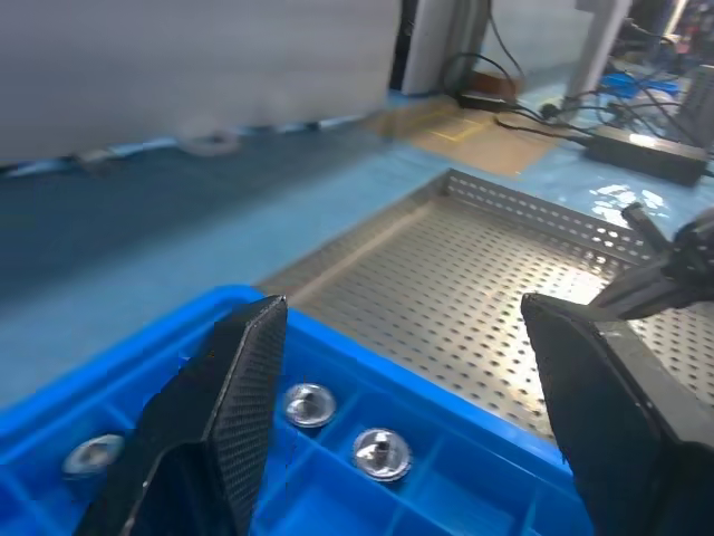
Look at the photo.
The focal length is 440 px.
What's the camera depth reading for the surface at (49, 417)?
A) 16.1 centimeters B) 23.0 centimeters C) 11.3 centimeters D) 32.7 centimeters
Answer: B
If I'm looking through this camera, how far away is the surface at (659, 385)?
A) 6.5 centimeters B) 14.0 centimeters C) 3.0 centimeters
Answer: A
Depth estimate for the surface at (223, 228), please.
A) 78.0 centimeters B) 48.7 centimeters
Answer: B
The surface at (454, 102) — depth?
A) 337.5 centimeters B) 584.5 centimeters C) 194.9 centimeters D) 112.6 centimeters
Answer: D
